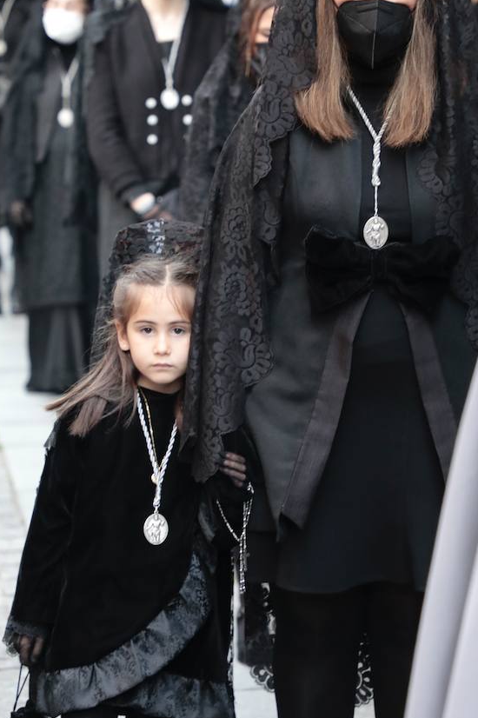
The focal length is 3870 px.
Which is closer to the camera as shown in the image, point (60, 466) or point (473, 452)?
point (473, 452)

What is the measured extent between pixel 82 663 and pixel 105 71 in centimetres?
770

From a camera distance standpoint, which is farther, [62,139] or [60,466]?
[62,139]

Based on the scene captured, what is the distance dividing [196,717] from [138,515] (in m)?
0.41

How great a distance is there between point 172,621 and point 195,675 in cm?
15

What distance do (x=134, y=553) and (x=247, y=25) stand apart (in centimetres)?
378

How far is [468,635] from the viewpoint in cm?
445

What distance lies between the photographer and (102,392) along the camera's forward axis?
7326 millimetres

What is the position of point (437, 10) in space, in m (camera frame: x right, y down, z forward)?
(0.35, -0.62, 6.90)

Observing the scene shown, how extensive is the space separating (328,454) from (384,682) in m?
0.68

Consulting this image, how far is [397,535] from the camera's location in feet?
22.5

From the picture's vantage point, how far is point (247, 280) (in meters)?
6.83

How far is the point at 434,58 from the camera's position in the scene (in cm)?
688

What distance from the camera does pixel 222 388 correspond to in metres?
6.80

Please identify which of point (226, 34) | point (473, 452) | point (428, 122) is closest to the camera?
point (473, 452)

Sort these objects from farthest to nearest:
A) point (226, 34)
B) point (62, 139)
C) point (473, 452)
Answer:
point (62, 139) > point (226, 34) > point (473, 452)

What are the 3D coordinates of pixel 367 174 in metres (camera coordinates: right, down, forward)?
(0.23, -0.33, 6.86)

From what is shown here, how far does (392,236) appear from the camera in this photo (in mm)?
6850

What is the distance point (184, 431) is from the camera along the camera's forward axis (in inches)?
276

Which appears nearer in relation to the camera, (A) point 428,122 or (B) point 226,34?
(A) point 428,122

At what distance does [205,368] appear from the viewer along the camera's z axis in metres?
6.89

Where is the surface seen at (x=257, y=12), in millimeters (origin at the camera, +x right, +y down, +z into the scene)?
(51, -952, 10625)

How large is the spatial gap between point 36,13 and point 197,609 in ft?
34.8
